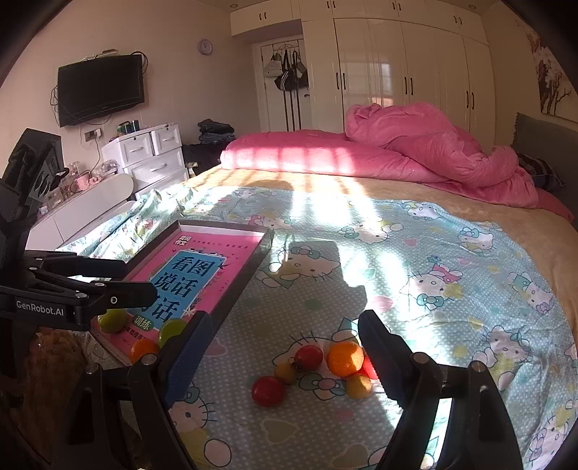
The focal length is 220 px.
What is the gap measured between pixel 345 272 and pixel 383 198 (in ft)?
1.048

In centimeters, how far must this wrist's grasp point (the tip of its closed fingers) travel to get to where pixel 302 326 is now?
13.5

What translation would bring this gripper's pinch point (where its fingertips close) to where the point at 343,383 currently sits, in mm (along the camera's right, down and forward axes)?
(55, 94, 61)

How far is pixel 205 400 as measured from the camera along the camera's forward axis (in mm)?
180

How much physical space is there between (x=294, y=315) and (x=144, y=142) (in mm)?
1588

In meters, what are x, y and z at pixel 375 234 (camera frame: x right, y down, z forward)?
(0.170, -0.036, 0.403)

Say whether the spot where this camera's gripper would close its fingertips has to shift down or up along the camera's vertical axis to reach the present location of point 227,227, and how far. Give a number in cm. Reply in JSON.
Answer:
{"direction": "up", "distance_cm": 8.6}

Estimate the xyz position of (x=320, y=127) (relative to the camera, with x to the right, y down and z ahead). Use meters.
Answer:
(0.419, -1.533, 2.381)

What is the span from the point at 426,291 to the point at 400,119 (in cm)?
77.3

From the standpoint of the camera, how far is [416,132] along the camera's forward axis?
2.172 ft

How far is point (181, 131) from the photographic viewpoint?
179.6cm

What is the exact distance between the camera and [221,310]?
0.844 ft

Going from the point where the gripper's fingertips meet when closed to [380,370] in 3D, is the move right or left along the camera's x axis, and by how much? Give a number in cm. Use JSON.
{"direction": "right", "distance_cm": 3.9}

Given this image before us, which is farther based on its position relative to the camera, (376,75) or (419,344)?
(376,75)

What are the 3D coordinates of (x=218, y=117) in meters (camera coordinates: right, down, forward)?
(-0.825, -1.638, 2.229)

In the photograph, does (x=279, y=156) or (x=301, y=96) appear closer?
(x=279, y=156)

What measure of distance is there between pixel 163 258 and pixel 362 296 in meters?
0.356

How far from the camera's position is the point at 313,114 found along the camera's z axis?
7.587ft

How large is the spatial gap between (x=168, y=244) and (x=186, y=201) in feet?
0.819

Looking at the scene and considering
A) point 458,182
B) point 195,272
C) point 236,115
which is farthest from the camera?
point 236,115

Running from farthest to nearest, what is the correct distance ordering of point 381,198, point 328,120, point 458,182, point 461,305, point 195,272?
point 328,120, point 458,182, point 381,198, point 195,272, point 461,305

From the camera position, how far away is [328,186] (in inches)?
24.14

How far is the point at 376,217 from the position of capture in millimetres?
453

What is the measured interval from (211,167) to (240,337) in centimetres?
171.9

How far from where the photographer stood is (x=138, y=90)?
1.102 metres

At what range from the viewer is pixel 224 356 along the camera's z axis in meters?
0.227

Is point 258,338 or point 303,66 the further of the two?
point 303,66
